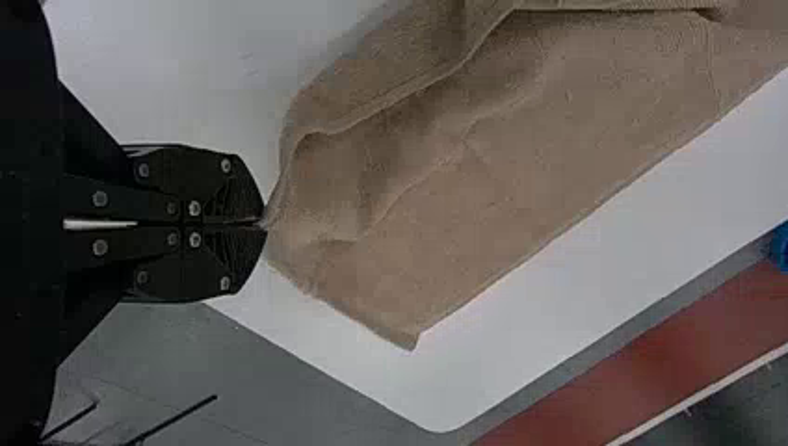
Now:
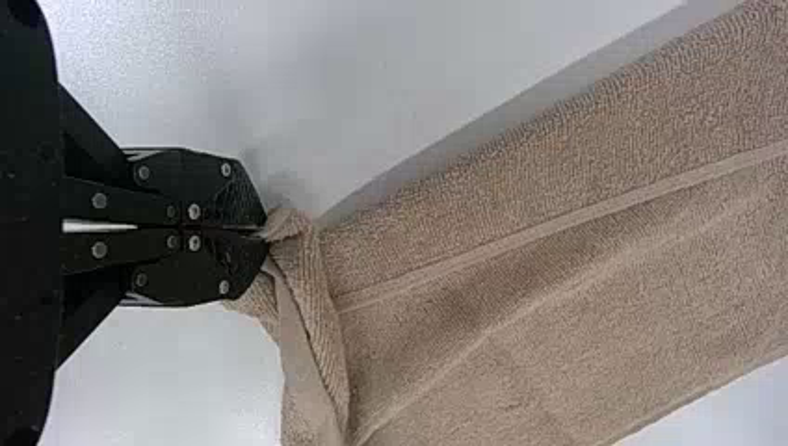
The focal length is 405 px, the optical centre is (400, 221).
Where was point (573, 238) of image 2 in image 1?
out of view
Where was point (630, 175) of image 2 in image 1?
out of view
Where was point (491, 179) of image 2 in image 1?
out of view
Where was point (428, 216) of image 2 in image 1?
out of view
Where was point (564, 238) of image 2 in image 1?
out of view
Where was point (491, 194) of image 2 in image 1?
out of view
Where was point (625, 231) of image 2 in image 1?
out of view
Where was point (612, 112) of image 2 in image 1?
out of view
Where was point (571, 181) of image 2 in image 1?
out of view
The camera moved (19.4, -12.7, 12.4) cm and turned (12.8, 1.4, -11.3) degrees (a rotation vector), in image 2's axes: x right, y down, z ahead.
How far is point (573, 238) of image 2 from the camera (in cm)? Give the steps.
Same point in image 1: out of view, so can't triangulate
Depth by eye ≈ 24.0 cm
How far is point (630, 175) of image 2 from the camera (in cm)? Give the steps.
Same point in image 1: out of view, so can't triangulate
Depth by eye ≈ 23.6 cm
